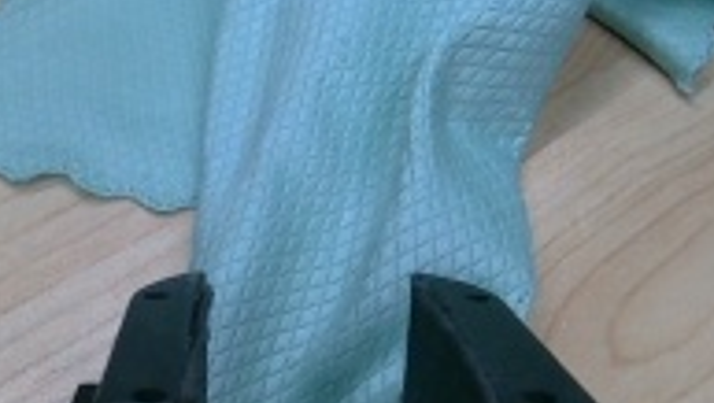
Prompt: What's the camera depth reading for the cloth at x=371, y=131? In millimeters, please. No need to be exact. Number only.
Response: 133

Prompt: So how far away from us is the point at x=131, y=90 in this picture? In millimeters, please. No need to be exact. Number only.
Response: 165

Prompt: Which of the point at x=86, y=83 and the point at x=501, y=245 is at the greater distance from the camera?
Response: point at x=86, y=83

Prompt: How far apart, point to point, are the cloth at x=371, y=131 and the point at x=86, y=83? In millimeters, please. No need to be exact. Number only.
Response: 68

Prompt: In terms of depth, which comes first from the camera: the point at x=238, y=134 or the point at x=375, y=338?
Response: point at x=375, y=338

